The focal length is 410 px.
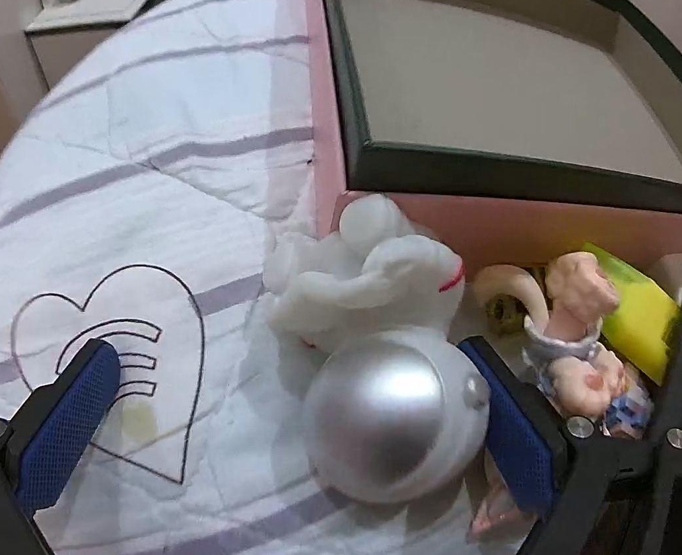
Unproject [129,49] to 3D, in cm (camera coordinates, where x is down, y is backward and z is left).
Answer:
(-12.0, -17.0, 11.1)

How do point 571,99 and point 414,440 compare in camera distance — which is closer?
point 414,440

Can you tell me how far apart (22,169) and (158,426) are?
123 millimetres

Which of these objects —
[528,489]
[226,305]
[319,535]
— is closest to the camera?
[528,489]

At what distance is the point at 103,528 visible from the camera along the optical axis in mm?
84

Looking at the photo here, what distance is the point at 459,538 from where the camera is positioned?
0.100m

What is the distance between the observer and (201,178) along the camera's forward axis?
140 millimetres

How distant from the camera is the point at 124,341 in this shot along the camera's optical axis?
0.357 ft

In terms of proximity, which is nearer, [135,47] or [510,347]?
[510,347]

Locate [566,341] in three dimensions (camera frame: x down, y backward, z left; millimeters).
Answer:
(18, -94, -59)

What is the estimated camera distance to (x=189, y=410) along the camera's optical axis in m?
0.105

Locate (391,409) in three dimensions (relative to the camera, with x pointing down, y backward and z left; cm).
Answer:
(2.8, -8.3, -1.1)

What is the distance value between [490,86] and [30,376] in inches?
9.72

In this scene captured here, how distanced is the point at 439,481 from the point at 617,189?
9.7 centimetres

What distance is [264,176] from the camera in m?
0.146

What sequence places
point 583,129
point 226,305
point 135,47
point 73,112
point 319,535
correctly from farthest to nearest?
point 583,129 > point 135,47 > point 73,112 > point 226,305 > point 319,535

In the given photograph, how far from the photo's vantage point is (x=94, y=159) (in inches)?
5.31

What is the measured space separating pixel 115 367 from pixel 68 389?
23mm

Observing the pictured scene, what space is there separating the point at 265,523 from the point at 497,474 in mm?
65

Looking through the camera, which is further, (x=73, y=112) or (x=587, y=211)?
(x=73, y=112)

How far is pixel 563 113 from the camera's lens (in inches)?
7.88

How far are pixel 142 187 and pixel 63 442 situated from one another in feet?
0.315

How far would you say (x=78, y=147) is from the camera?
13.6 centimetres
